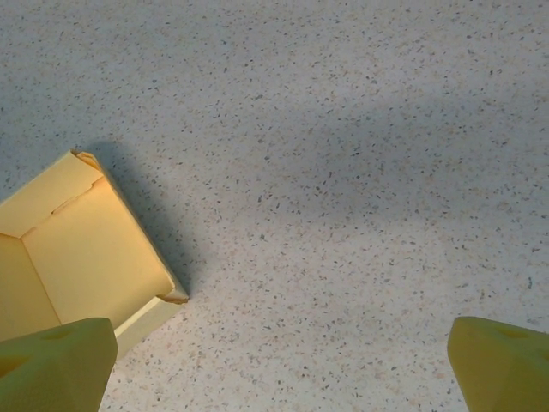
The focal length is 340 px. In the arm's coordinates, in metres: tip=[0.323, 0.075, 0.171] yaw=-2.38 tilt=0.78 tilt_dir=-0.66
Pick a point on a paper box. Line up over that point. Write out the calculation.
Paper box: pixel (79, 259)
Spot straight below the gripper: (312, 323)
Gap right in the image ≈ -0.197 m
Gap up in the image ≈ 0.053 m
Image right, in the arm's axes = (cos(yaw), sin(yaw)) = (cos(-2.38), sin(-2.38)) = (-0.724, -0.690)
Image up, in the arm's axes = (-sin(yaw), cos(yaw)) = (0.690, -0.724)
Move = gap right × image right + gap up × image up = -0.197 × (-0.724, -0.690) + 0.053 × (0.690, -0.724) = (0.179, 0.098) m
Goal = tip + move = (0.323, 0.075) + (0.179, 0.098) = (0.502, 0.173) m
Distance to move = √(0.179² + 0.098²) = 0.204 m
Lined up before moving (within 0.02 m)? 0.204 ≥ 0.02, so no
